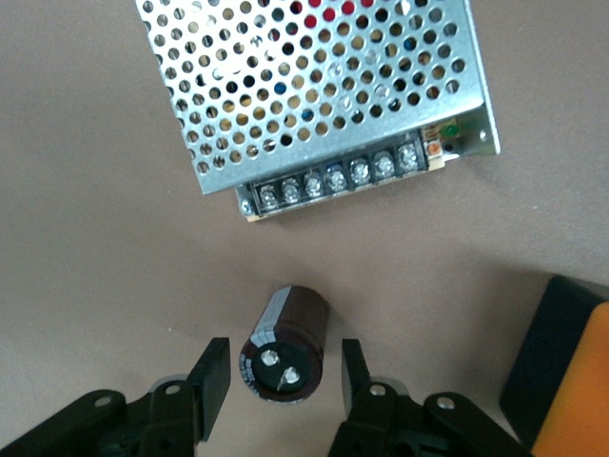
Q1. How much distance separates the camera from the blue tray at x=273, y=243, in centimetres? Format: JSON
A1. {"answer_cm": null}

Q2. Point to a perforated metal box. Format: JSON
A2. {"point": [314, 90]}

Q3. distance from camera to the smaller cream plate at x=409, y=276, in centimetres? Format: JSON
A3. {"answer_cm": null}

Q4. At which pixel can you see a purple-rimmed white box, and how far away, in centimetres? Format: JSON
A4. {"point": null, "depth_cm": null}

